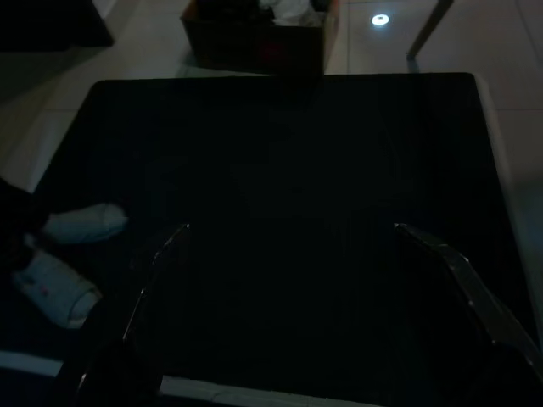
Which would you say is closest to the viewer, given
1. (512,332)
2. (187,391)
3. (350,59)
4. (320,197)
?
(512,332)

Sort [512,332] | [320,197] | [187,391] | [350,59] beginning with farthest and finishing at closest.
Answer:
[350,59], [320,197], [187,391], [512,332]

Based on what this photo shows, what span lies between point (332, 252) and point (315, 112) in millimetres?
444

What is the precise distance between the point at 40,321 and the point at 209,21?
0.926m

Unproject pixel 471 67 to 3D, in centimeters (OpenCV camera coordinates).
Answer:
(62.0, -41.8, 106.7)

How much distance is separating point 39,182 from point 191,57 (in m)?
0.651

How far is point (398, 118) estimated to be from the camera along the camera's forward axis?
98.3 cm

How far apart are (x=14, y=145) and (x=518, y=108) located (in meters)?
1.545

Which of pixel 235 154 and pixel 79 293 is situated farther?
pixel 235 154

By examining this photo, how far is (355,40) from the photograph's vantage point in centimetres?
119.1

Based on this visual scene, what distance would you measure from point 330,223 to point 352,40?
72.1 centimetres

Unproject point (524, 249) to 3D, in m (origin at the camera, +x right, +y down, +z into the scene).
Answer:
(0.566, 0.109, 0.767)

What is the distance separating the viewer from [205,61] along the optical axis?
1.181m

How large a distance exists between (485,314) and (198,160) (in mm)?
956

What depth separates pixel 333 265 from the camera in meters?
0.784

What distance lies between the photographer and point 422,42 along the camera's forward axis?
3.420 ft

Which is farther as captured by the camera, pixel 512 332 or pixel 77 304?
pixel 77 304

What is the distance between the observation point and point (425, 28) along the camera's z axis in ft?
3.310

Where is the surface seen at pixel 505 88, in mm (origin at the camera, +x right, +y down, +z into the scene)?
(688, -333, 1011)

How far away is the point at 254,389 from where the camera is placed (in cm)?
67.5

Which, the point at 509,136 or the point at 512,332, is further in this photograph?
the point at 509,136

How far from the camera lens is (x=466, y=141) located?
3.025 ft

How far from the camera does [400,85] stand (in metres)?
1.047
